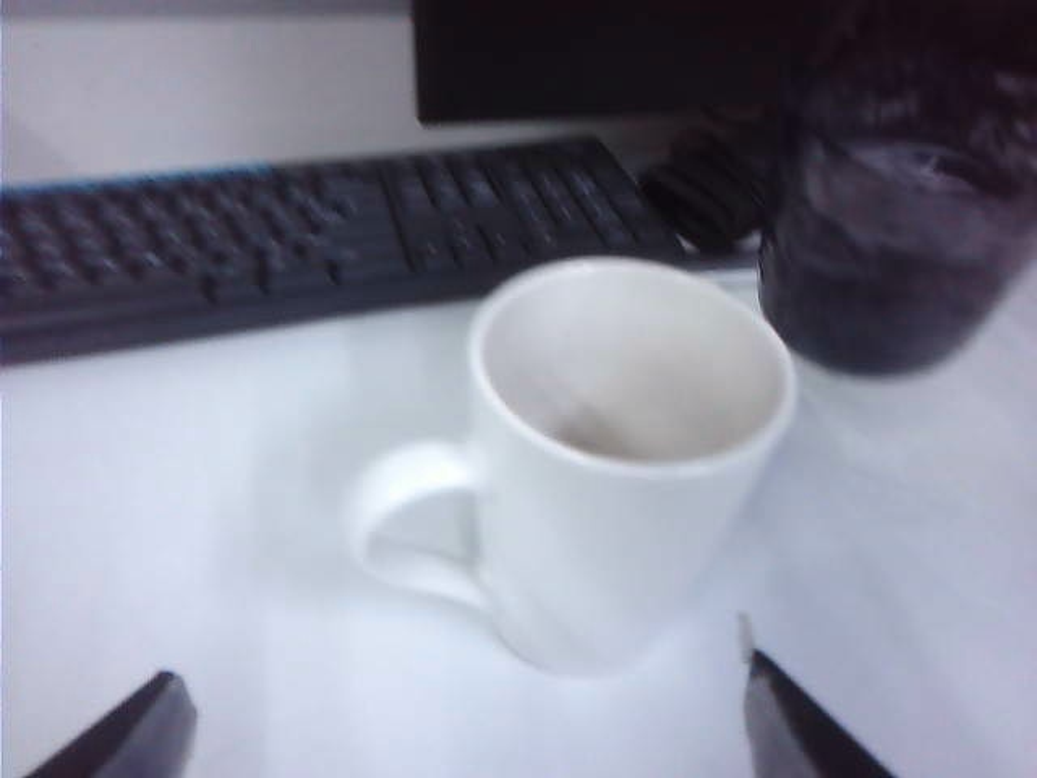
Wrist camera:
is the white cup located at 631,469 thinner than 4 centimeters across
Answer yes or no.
no
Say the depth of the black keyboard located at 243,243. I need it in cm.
About 38.5 centimeters.
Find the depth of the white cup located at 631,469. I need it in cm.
Somewhere near 16.4 centimeters.
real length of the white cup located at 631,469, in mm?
I'd put the white cup located at 631,469 at 126 millimeters.
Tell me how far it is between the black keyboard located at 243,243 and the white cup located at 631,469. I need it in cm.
roughly 29.5 centimeters
